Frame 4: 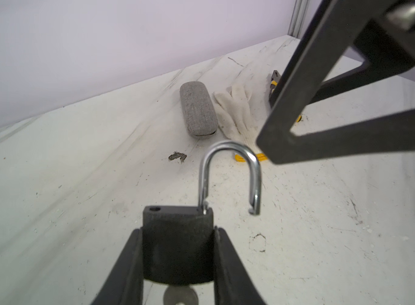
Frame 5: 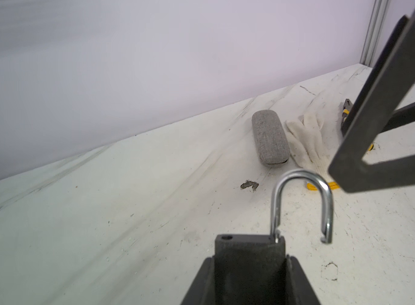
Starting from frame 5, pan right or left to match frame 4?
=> right
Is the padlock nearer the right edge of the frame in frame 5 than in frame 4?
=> yes
